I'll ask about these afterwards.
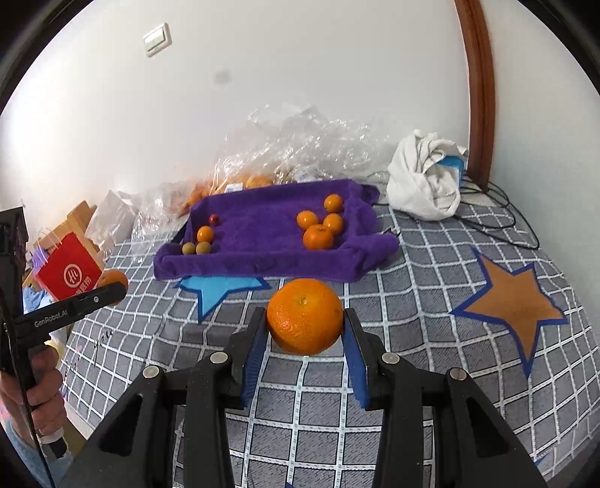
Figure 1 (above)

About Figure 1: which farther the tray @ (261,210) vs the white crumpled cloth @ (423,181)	the tray
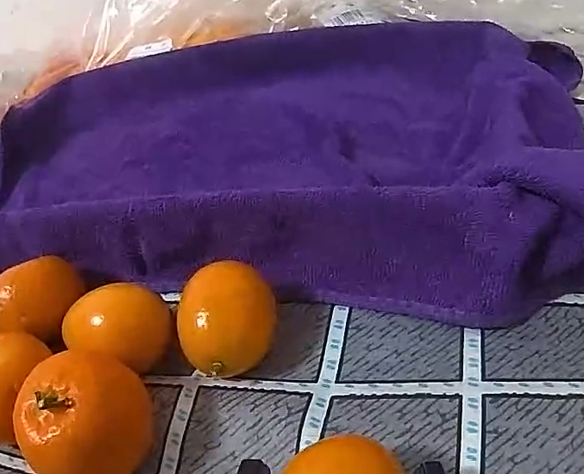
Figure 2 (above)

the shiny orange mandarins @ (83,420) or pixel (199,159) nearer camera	the shiny orange mandarins @ (83,420)
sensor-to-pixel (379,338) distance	15.9 centimetres
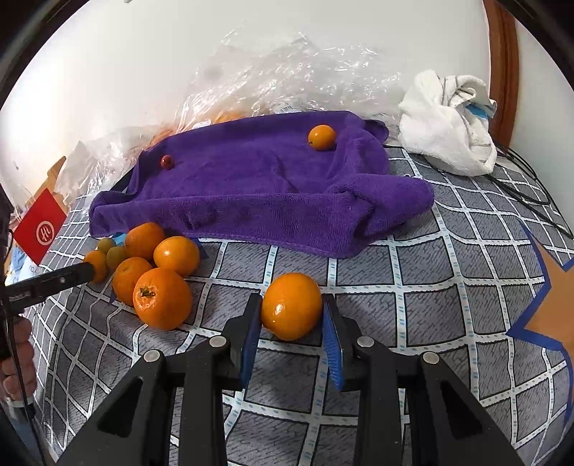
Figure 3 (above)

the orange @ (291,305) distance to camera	10.0 centimetres
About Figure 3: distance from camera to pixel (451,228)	13.9 centimetres
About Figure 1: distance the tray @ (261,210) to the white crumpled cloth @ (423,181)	30.5 centimetres
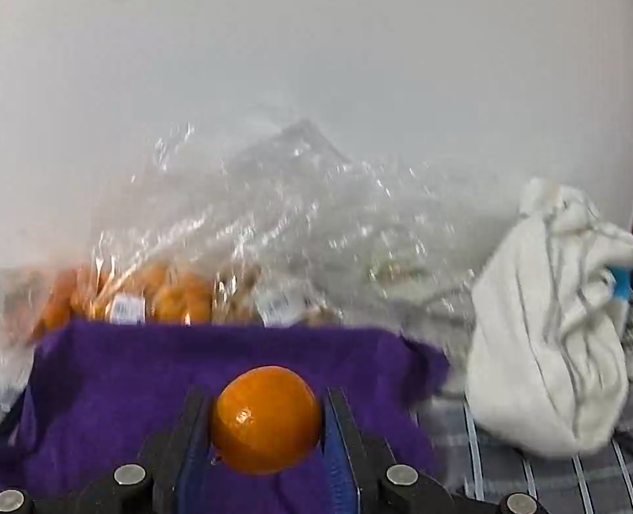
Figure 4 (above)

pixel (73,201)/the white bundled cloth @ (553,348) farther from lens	pixel (73,201)
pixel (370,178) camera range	36.8 centimetres
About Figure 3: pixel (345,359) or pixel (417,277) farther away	pixel (417,277)
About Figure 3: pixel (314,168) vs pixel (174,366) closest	pixel (174,366)
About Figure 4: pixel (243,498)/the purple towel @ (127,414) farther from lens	the purple towel @ (127,414)
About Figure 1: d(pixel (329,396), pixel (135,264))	47.9 centimetres
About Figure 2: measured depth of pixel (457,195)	14.9 centimetres
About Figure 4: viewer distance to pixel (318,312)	35.7 centimetres
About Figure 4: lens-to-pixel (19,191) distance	46.2 centimetres
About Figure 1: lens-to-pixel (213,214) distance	47.7 centimetres
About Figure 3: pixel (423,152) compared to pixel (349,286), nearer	pixel (349,286)
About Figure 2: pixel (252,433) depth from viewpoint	14.1 centimetres
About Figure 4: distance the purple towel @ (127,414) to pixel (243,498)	13.9 centimetres
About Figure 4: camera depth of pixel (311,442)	10.3 centimetres
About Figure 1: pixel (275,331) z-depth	10.6 centimetres
